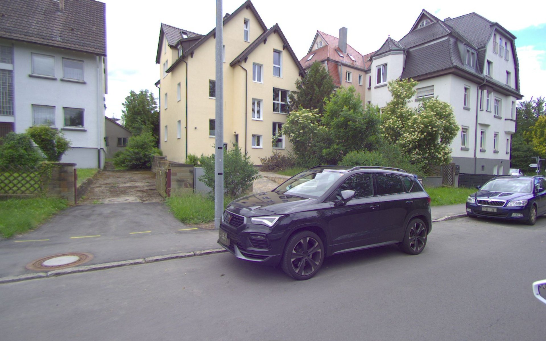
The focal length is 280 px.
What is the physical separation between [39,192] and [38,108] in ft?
36.2

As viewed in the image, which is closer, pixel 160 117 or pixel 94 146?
pixel 94 146

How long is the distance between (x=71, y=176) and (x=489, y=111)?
33.3 meters

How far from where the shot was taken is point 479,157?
86.0 feet

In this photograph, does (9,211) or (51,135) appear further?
(51,135)

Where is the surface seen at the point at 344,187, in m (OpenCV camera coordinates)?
(1.08, 0.22, 4.35)

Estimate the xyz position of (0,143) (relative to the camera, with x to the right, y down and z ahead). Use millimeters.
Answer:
(-12250, -1249, 12503)

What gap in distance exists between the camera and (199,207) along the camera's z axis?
8304 mm

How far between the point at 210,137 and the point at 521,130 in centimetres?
4862

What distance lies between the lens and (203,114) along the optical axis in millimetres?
22087

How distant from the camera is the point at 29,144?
508 inches

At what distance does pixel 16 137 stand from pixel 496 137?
124 ft

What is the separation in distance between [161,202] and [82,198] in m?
2.84

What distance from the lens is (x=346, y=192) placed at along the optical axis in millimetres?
4261

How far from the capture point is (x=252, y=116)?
22.9m

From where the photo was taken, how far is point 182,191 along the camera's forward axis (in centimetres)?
1001

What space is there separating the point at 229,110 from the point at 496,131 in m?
26.8

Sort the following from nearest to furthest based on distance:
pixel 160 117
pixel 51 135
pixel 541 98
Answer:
pixel 51 135, pixel 160 117, pixel 541 98

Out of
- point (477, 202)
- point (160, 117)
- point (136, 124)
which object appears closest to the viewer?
point (477, 202)

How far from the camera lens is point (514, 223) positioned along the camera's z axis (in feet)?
27.1

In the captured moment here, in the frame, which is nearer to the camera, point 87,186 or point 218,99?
point 218,99

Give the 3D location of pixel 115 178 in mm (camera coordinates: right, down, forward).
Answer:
(-7431, 241, 13007)

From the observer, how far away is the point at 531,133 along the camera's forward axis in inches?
1622
